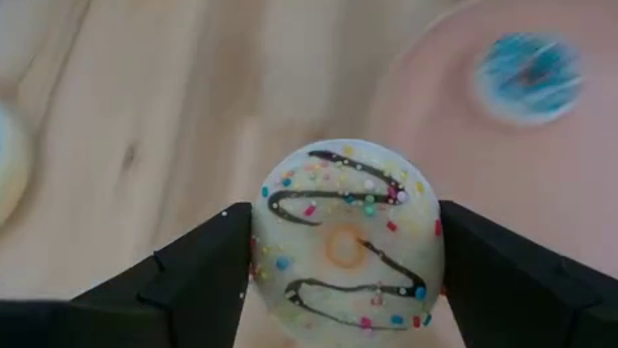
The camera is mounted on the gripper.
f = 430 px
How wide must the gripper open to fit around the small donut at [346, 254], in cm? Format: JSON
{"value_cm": 4.2}
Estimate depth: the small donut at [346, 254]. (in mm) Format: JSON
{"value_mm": 90}
